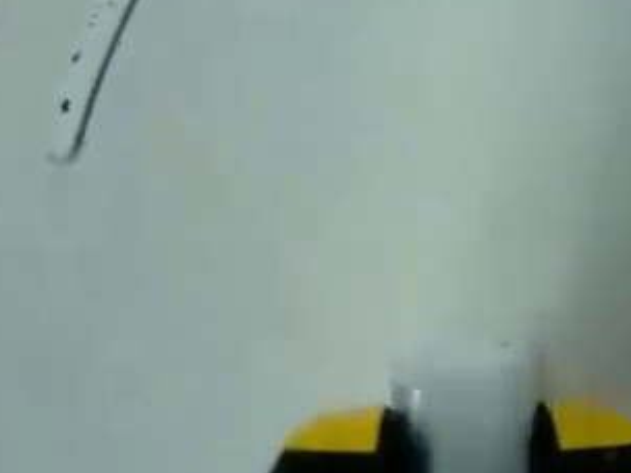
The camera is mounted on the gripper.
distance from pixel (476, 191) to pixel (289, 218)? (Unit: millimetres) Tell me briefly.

About 68 mm.

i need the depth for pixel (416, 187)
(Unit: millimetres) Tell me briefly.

That's 140 mm.

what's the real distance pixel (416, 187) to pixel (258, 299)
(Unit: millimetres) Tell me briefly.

Estimated: 72 mm.

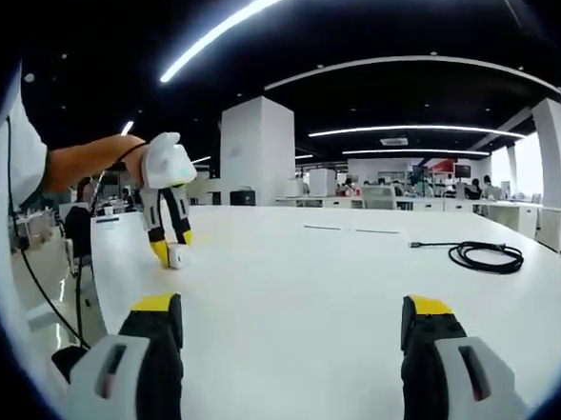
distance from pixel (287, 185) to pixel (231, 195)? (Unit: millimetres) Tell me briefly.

About 930 mm.

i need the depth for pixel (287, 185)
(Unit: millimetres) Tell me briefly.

That's 3257 mm.

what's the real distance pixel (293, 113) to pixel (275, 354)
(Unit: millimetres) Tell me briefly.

Estimated: 4482 mm.

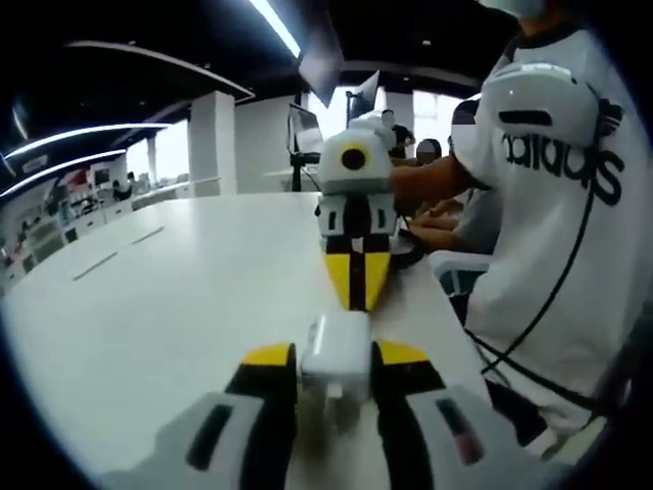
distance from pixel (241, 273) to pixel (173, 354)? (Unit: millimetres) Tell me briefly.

About 136 mm.

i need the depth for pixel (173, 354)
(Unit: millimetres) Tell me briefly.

That's 117 mm.

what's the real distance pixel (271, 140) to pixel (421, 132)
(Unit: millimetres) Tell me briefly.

Estimated: 3573 mm.

